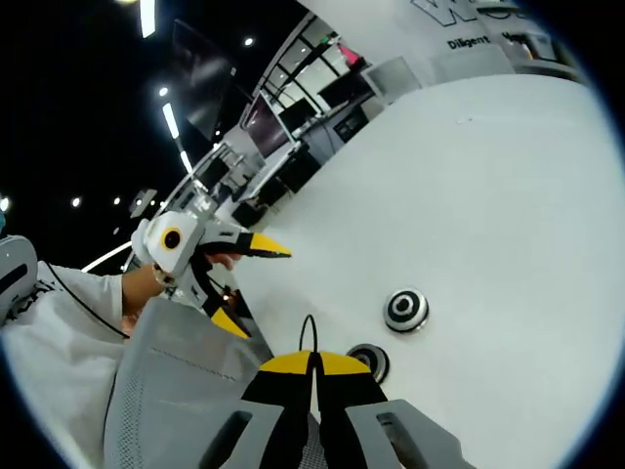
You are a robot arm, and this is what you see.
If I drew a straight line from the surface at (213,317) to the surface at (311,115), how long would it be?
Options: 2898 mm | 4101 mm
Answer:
2898 mm
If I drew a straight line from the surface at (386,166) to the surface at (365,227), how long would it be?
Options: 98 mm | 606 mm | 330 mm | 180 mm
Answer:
180 mm
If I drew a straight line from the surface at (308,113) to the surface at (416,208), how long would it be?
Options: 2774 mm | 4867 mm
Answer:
2774 mm
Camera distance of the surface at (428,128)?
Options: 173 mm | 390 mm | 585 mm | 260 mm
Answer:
390 mm
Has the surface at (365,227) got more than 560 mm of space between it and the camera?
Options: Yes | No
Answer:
No
